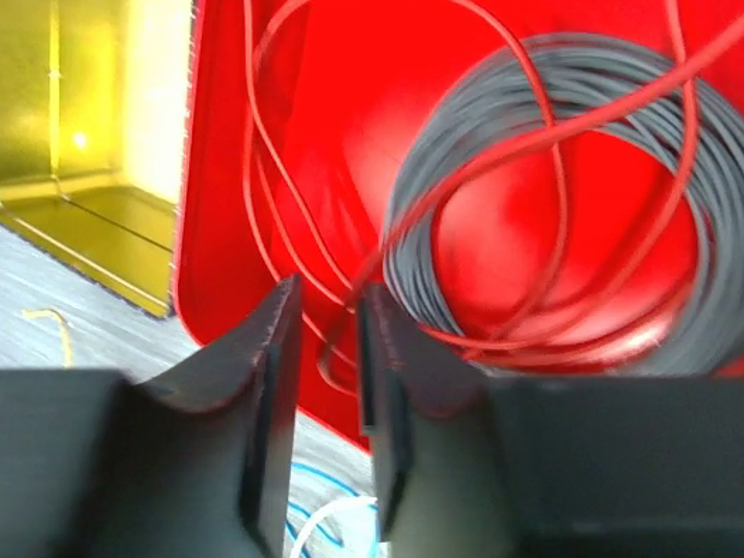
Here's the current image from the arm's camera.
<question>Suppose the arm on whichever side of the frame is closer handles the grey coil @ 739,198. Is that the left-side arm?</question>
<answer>no</answer>
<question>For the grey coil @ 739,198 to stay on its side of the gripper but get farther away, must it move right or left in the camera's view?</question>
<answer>right</answer>
